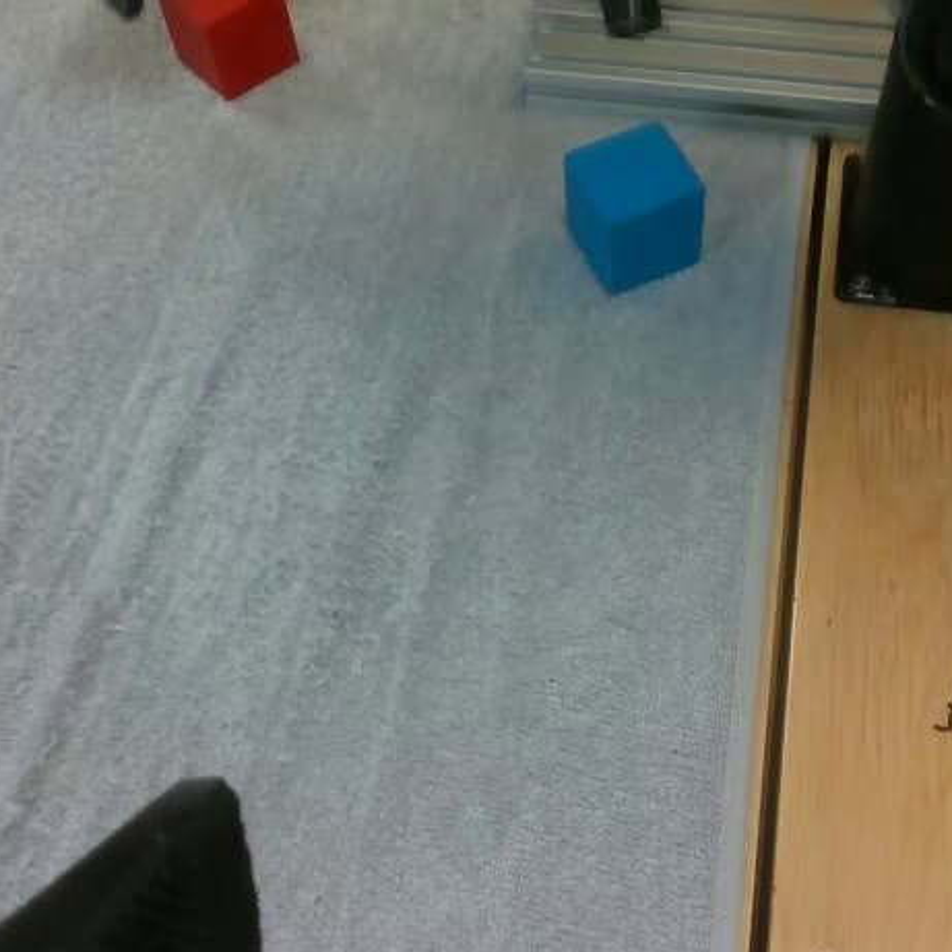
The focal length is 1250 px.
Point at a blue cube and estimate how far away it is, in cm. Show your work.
Position in the image: (632, 203)
Edges: (610, 137), (661, 277)
Apparent size = sqrt((661 - 610)**2 + (277 - 137)**2) = 149 px
True size ~ 5.6 cm
Distance from the camera = focal length * true size / apparent size = 1250 * 5.6 / 149 = 47.0 cm
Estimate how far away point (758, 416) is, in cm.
46.1
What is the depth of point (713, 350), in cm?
47.7
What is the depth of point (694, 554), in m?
0.432
